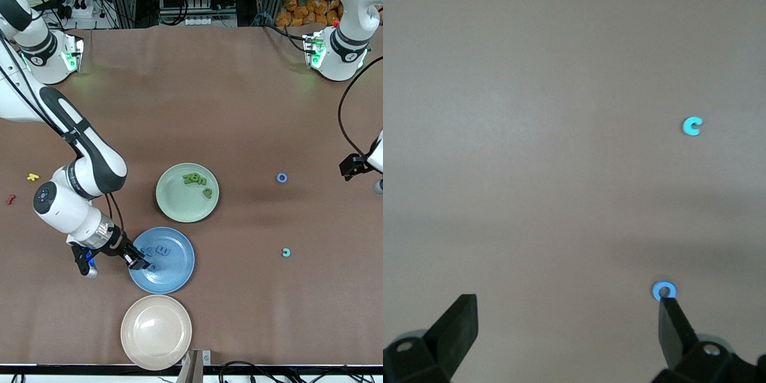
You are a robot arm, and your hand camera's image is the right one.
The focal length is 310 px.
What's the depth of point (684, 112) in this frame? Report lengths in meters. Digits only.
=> 0.423
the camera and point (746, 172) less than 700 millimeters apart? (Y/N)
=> Y
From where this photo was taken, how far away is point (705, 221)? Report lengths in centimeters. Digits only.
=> 43.8
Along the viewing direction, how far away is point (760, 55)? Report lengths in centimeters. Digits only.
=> 40.6
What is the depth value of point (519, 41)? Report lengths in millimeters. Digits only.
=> 434
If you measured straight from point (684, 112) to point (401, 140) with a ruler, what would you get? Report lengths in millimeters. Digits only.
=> 414
